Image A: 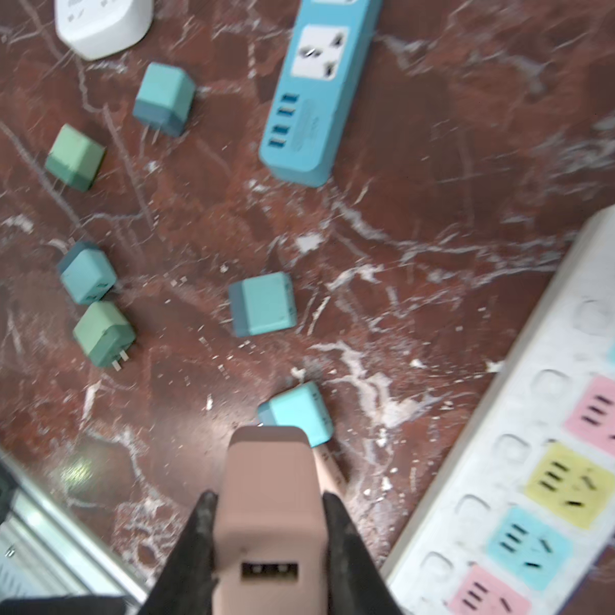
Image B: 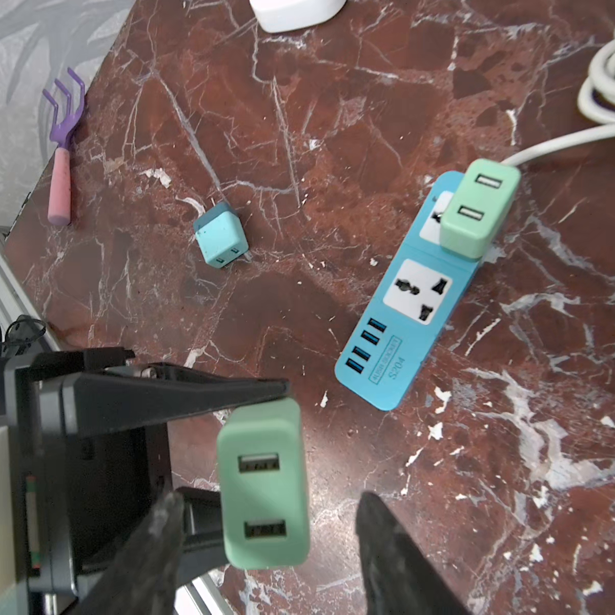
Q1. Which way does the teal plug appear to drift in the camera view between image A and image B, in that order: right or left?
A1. right

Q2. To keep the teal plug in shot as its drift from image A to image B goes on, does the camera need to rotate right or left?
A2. right

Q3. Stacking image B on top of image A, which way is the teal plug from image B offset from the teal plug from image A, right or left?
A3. right

